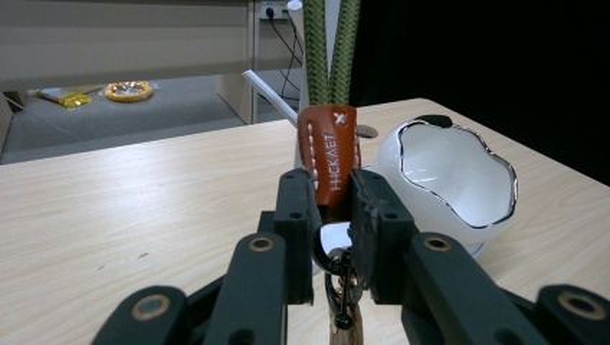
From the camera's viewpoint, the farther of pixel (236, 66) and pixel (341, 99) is pixel (236, 66).
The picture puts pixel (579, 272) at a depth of 320 millimeters.
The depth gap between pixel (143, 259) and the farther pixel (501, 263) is 44 millimeters.
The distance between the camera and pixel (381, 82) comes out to 1442 millimeters.
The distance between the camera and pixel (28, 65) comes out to 1215 millimeters.
